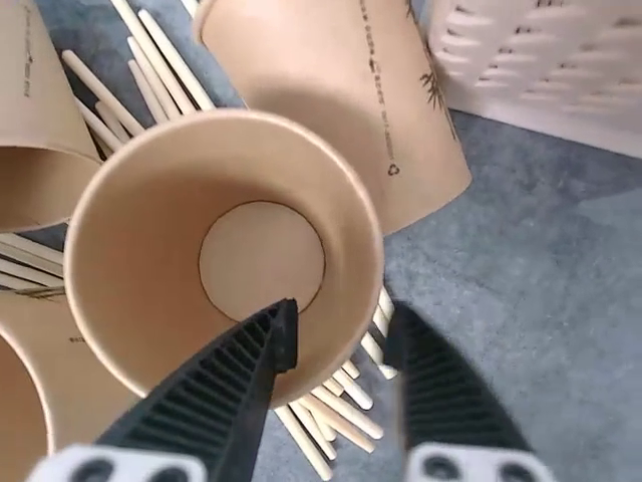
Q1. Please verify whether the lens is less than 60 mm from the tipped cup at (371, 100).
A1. no

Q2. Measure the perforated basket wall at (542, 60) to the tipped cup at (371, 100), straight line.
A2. roughly 50 mm

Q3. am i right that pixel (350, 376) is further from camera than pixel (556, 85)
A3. yes

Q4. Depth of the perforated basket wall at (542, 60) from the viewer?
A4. roughly 131 mm

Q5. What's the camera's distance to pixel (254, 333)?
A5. roughly 117 mm

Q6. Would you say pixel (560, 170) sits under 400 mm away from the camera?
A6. yes

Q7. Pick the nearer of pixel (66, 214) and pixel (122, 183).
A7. pixel (122, 183)

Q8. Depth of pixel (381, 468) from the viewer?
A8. roughly 209 mm

